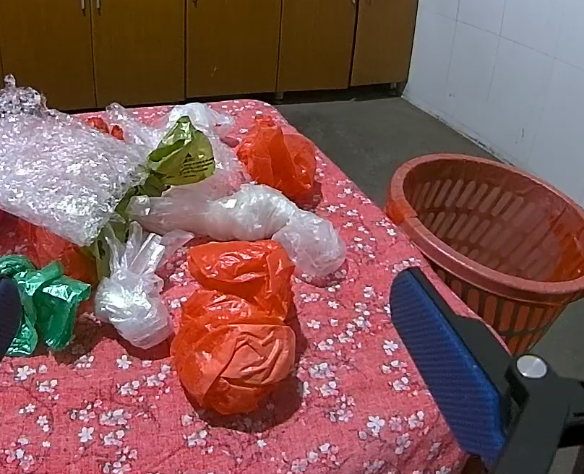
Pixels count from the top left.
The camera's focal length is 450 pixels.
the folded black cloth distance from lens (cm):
Not in view.
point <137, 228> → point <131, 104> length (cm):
159.0
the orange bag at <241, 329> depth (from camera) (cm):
22.7
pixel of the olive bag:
<183, 159>
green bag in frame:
Yep.
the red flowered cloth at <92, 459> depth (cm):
20.0
